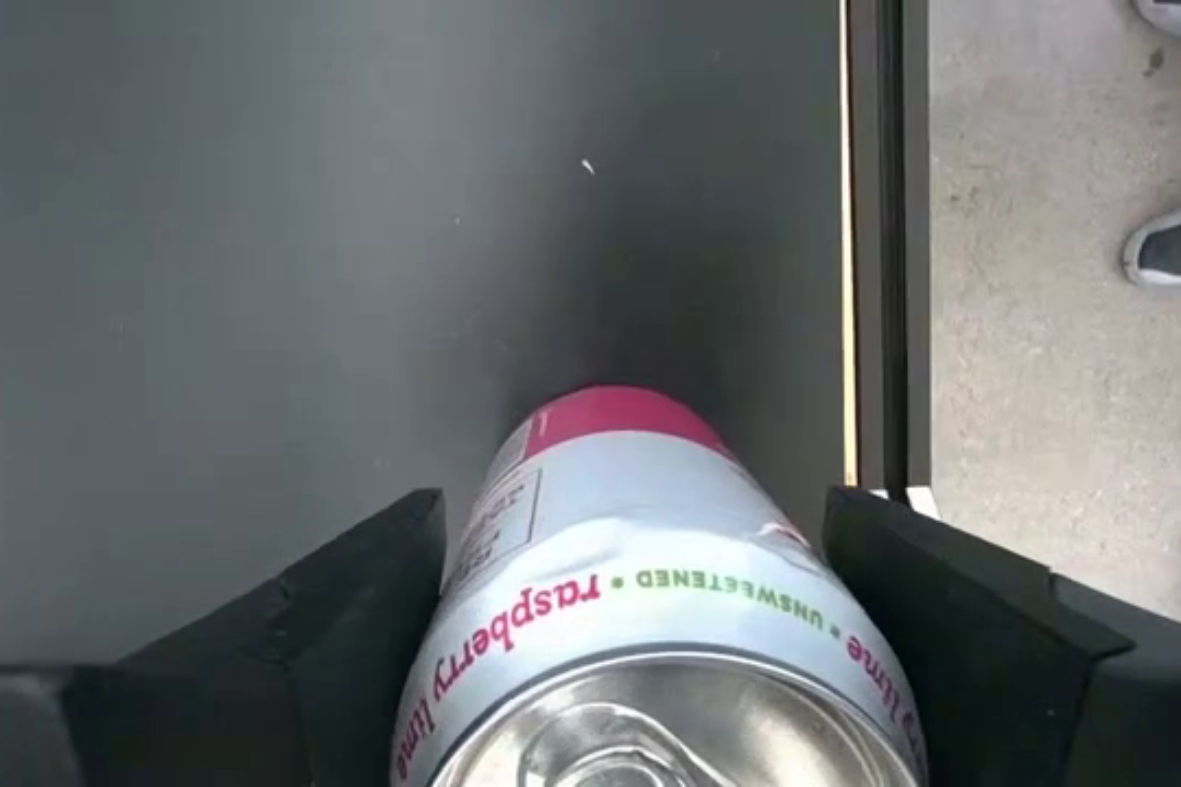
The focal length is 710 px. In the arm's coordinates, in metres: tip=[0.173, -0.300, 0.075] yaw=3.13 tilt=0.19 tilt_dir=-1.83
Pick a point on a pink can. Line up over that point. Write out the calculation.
Pink can: at (620, 591)
Where the gripper would land: (636, 523)
Offset right in the image ≈ -0.006 m
Offset up in the image ≈ 0.007 m (as if seen from straight overhead; perspective puts the point's pixel below the landing spot)
Image right, in the arm's axes = (cos(yaw), sin(yaw)) = (cos(3.13), sin(3.13)) = (-1.000, 0.012)
Image up, in the arm's axes = (-sin(yaw), cos(yaw)) = (-0.012, -1.000)
Move = offset right × image right + offset up × image up = -0.006 × (-1.000, 0.012) + 0.007 × (-0.012, -1.000) = (0.006, -0.007) m
Target = tip + move = (0.173, -0.300) + (0.006, -0.007) = (0.179, -0.307) m
Length of the move = √(0.006² + (-0.007)²) = 0.009 m
Lined up before the move (within 0.02 m)? 0.009 < 0.02, so yes
